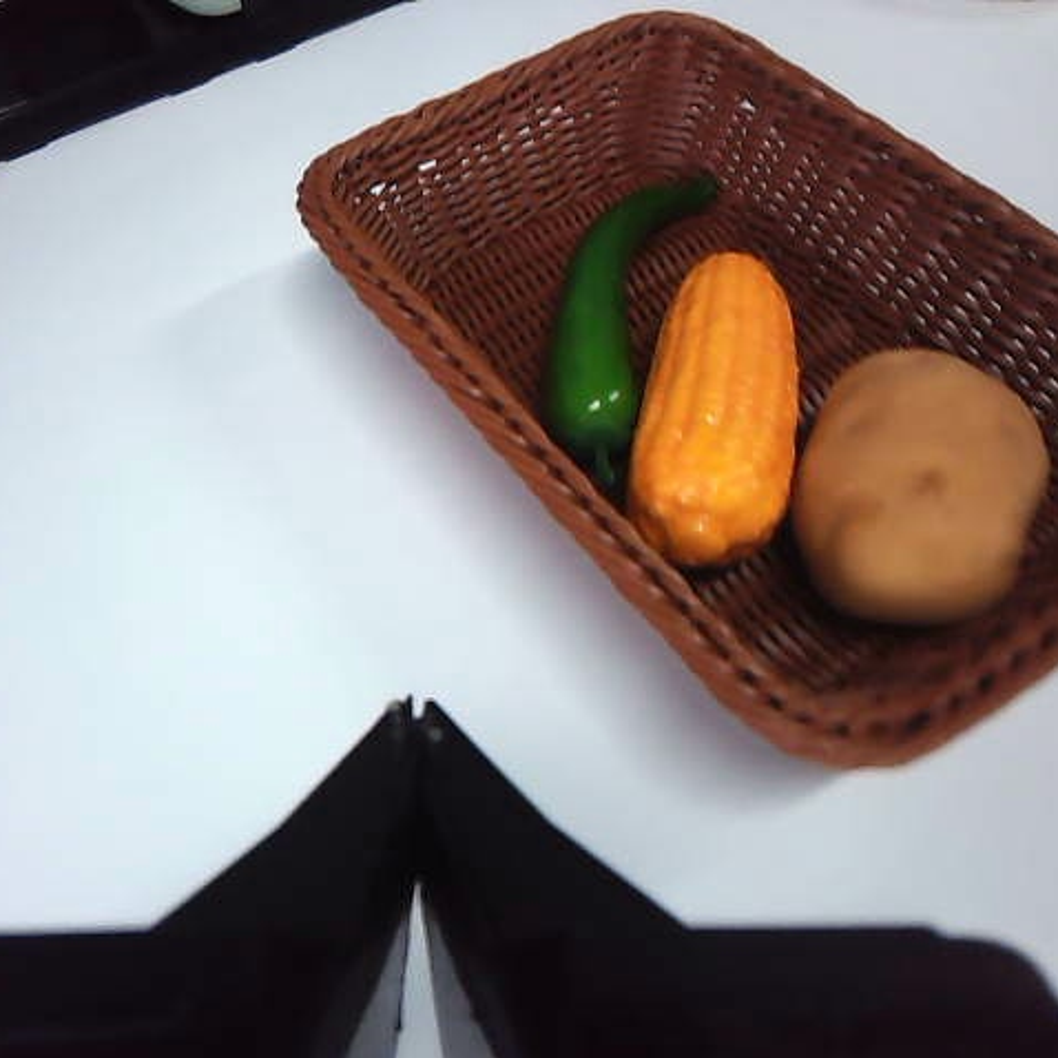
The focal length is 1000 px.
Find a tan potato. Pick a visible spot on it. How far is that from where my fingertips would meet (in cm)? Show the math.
Where the fingertips would meet: at (414, 735), depth ≈ 13.3 cm
Tan potato: at (919, 485), depth ≈ 26.6 cm
Forward = object depth − fingertip depth = 26.6 − 13.3 = 13.3 cm
Right of the fingertips ≈ 13.3 cm
Down from the fingertips ≈ -3.9 cm
Total distance = √(forward² + right² + down²) = √(13.3² + 13.3² + (-3.9)²) = 19.2 cm
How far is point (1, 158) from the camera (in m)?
0.510
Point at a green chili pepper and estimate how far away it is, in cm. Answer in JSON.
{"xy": [603, 317], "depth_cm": 34.8}
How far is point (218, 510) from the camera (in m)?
0.379
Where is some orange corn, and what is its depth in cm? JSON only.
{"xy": [720, 408], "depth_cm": 29.3}
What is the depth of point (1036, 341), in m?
0.330
